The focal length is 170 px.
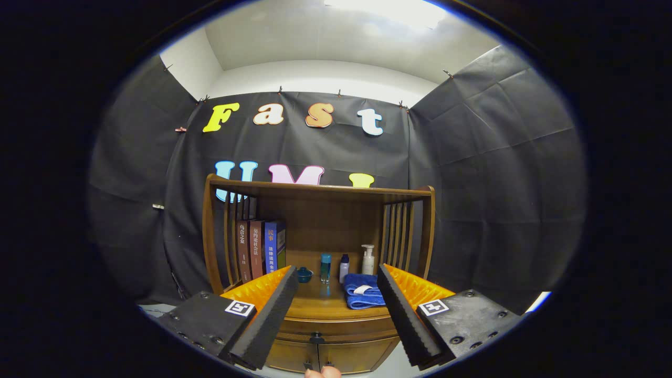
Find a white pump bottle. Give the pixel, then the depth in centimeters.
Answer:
[368,259], 58.2 centimeters

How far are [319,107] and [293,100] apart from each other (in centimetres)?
24.7

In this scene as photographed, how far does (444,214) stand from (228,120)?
169.9 cm

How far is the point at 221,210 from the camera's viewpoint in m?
0.894

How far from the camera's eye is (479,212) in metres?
0.616

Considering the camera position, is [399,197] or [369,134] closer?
[399,197]

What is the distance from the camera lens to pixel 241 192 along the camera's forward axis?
0.455 metres

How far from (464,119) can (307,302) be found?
1237mm

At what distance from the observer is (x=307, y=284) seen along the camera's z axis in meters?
0.534

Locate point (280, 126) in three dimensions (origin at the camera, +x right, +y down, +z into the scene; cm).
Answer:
(-43.4, -57.7, 109.5)

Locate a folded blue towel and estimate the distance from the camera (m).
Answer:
(363, 292), 0.391 m

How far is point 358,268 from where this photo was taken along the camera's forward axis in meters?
0.655

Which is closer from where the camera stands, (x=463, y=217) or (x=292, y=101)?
(x=463, y=217)

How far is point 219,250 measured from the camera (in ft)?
2.802

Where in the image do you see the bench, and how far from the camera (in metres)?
[320,304], 0.400 metres

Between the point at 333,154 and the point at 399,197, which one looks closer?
the point at 399,197

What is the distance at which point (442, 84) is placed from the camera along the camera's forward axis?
32.51 inches

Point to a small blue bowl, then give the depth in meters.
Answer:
[303,273], 0.549 meters

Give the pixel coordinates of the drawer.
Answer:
[336, 332]

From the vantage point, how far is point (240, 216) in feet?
1.584

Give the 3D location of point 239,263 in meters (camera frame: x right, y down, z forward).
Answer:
(-0.324, 0.248, 0.443)

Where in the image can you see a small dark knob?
(316, 337)

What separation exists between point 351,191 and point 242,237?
1.237ft
